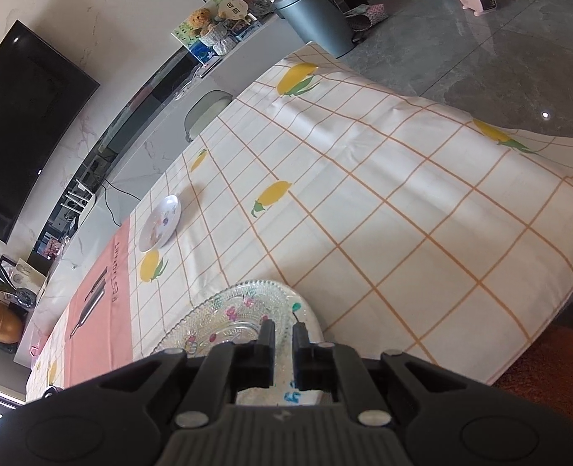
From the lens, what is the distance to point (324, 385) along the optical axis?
0.290 feet

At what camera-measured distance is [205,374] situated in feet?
0.240

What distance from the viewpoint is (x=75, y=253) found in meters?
1.523

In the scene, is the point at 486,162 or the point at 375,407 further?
the point at 486,162

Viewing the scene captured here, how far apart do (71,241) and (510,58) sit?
7.161 feet

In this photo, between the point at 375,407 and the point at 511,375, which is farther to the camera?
the point at 511,375

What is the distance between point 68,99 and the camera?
1.197 metres

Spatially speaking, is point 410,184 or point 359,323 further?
point 410,184

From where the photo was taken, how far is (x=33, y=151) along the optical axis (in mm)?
1235

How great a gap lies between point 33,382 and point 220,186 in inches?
33.06

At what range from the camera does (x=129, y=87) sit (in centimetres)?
140.1

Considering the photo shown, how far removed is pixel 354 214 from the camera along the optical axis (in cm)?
23.3

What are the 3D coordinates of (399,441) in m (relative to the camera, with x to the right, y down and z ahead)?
(0.022, 0.039, 0.046)

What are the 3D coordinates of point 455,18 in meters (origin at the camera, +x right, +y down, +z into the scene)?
(0.722, -0.942, 0.956)

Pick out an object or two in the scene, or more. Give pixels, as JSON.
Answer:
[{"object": "glass plate", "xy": [223, 320]}, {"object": "orange seat", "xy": [559, 391]}, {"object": "white plate", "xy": [285, 385]}]

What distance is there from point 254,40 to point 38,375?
62.47 inches

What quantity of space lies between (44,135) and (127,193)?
611 millimetres

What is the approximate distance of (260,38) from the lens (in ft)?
4.271
